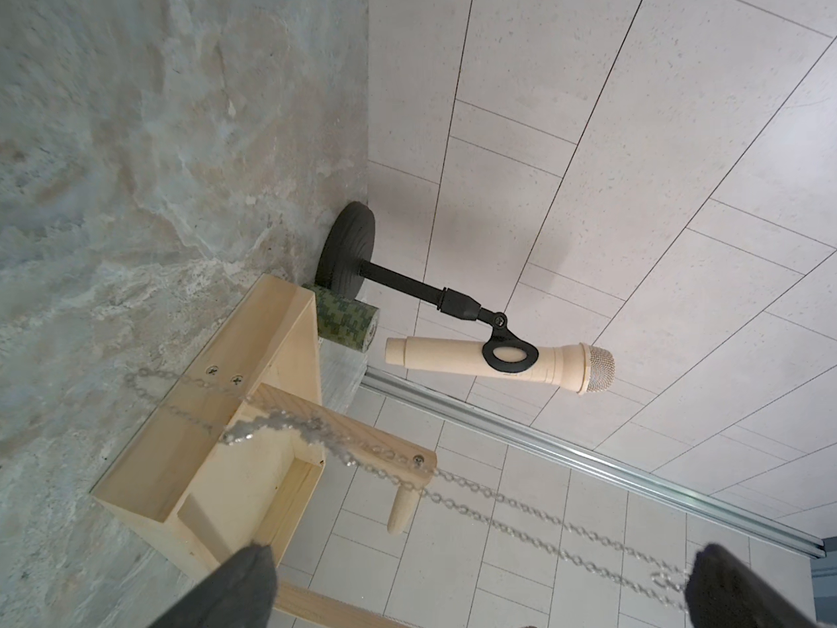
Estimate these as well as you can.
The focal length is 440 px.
Prompt: Using clock directions with 12 straight ahead, is the microphone nearer 3 o'clock or 9 o'clock for someone behind the camera facing the same way? Answer in JSON.
Response: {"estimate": "3 o'clock"}

Prompt: Which direction, right or left, should a viewer glance to move from the microphone over to the green patterned roll in this picture? Answer in JSON.
Response: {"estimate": "left"}

Prompt: If this photo were mirrored horizontally, on which side of the gripper would the green patterned roll appear, right or left? Answer in JSON.
Response: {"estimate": "right"}

